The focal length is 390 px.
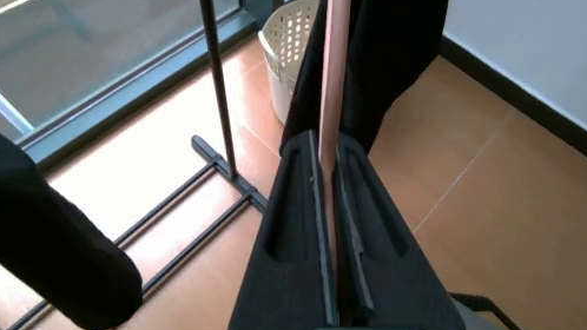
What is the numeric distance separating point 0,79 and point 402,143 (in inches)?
49.50

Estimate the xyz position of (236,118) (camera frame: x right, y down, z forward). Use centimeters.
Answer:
(-20.5, -16.9, 138.1)

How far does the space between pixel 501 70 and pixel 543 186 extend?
0.456m

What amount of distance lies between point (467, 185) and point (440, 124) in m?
0.253

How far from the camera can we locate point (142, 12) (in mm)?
1252

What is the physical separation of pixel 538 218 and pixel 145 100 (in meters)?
1.411

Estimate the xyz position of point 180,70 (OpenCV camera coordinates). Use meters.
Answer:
(-0.412, -0.349, 1.405)

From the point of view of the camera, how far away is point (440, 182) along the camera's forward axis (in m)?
1.313

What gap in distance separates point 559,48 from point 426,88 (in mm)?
442

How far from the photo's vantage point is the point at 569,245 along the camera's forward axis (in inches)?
48.51

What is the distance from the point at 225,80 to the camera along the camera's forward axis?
4.788ft

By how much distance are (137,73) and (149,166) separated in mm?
365

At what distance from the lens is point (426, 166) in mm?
1337

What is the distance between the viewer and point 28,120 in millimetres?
1232

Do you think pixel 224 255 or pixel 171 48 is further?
pixel 171 48

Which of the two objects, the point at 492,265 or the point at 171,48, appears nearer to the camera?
the point at 492,265

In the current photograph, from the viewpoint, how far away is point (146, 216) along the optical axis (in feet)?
3.910

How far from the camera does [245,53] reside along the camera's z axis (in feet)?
5.008

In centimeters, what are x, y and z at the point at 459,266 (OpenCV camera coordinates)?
(50.9, 31.3, 118.2)

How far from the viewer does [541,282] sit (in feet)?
3.849
